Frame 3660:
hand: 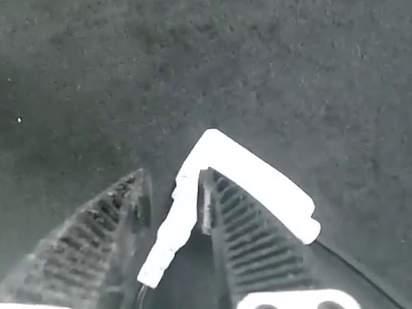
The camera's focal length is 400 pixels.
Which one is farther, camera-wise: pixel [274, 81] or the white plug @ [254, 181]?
pixel [274, 81]
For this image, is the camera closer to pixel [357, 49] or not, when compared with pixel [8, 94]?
Nope
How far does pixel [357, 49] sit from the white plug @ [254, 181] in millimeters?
108
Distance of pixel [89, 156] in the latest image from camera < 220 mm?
Yep
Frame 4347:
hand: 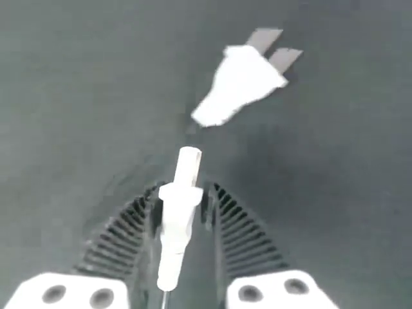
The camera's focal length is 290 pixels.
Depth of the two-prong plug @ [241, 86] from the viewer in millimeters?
141
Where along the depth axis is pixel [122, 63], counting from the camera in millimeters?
139
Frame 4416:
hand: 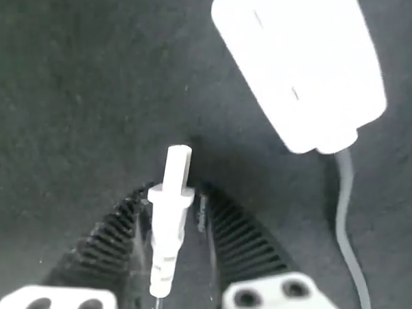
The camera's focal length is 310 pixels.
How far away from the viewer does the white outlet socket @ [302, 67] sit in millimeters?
90
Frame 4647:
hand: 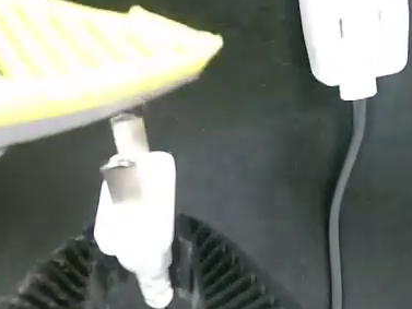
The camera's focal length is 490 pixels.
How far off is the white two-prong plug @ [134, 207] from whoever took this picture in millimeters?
114
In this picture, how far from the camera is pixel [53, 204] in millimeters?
203
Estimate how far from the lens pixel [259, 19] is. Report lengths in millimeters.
180
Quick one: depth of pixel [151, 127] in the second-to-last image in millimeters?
115
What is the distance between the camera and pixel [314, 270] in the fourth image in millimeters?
219
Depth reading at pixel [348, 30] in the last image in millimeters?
162
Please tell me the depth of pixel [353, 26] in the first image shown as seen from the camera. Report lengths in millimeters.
219
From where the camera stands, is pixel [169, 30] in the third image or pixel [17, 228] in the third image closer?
pixel [169, 30] in the third image
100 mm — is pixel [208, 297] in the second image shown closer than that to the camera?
Nope
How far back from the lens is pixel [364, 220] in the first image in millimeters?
188
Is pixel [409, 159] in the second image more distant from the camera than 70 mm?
Yep
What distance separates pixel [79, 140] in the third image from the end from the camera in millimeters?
146
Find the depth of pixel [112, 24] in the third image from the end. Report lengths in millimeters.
136
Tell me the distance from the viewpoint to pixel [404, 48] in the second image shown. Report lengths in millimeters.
137
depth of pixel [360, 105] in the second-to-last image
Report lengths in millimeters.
93
